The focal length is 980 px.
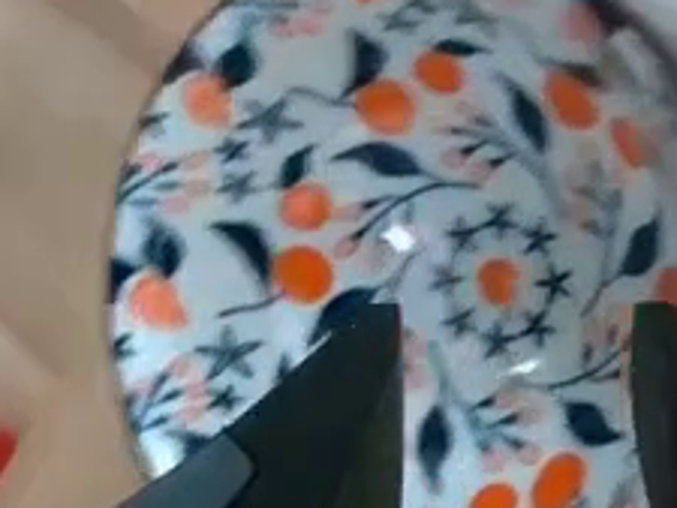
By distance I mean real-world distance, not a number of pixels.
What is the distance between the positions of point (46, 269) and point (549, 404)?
14.27 inches

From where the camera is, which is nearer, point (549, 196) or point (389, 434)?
point (389, 434)

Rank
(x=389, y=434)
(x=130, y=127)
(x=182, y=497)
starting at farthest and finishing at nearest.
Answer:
(x=130, y=127)
(x=389, y=434)
(x=182, y=497)

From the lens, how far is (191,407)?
7.62 inches

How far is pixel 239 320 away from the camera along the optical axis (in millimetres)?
203

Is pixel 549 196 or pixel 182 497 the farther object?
pixel 549 196

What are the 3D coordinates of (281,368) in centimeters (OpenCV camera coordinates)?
(-1.1, 2.3, 20.5)

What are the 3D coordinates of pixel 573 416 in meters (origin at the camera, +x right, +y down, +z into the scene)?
(0.044, 0.030, 0.180)

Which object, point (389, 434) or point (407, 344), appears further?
point (407, 344)

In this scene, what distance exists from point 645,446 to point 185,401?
11.0cm

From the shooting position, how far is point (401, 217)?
0.20 m

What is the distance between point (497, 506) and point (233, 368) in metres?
0.06

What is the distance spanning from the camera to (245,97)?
0.620 feet

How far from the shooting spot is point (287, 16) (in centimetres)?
17.6

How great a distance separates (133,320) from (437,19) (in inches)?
3.18

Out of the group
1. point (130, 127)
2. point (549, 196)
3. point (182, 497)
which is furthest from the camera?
point (130, 127)

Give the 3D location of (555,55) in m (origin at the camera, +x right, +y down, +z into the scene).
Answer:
(0.037, -0.034, 0.163)

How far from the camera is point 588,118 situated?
0.17m

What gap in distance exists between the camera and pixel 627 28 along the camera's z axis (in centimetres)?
13.2

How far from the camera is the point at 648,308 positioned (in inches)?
4.03

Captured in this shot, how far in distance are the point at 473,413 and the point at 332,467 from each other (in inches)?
5.09

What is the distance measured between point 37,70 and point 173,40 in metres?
0.08

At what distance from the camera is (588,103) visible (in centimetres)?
16.7
